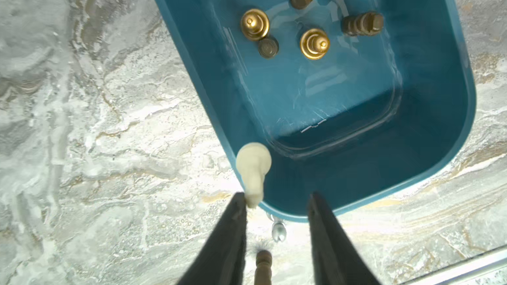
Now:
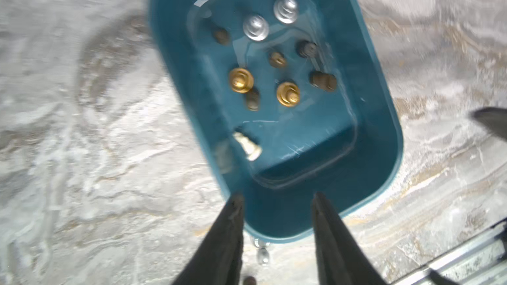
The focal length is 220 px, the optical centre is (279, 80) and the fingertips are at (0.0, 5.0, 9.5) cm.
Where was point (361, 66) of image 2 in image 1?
[419, 10]
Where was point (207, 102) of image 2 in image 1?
[211, 50]
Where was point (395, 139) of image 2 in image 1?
[464, 109]
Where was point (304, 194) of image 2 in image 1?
[328, 167]
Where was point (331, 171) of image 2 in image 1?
[364, 142]
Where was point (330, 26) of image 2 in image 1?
out of view
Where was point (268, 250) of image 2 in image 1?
[284, 225]
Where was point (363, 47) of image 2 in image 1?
out of view
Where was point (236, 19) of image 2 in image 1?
out of view
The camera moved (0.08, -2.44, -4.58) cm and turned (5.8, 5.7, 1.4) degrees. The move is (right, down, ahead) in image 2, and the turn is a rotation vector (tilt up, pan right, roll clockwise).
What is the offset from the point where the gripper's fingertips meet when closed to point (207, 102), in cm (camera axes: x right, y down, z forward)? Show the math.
Same point in image 1: (211, 50)
Lens distortion: small, but non-square pixels can throw off triangulation
Depth ≈ 22.0 cm
Right of the camera ≈ -7.2 cm
Down from the camera ≈ 2.0 cm
Offset = (right, down, depth) - fingertips = (-7.2, 2.0, 22.0) - (0.0, 5.0, 9.5) = (-7.2, -3.0, 12.5) cm
If I closed now, would that point be between the fingertips? no
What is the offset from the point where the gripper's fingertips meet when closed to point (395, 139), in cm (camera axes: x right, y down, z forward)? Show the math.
Same point in image 1: (464, 109)
Lens distortion: small
Without the rotation = (464, 109) rotated by (-5.8, -5.7, -1.4) degrees = (433, 125)
Parallax in x = 433 - 395 = 38 px
Pixels from centre = 433 - 279 = 154 px
Depth = (focal length * move right - pixels from centre * move ahead) / parallax = (220 * 0.08 - 154 * (-4.58)) / 38 = (17.6 - (-705.32)) / 38 = 722.92 / 38 = 19.0 cm
Right of the camera ≈ 10.1 cm
Down from the camera ≈ 4.7 cm
Offset = (right, down, depth) - fingertips = (10.1, 4.7, 19.0) - (0.0, 5.0, 9.5) = (10.1, -0.3, 9.5) cm
If I closed now, would that point be between the fingertips? no
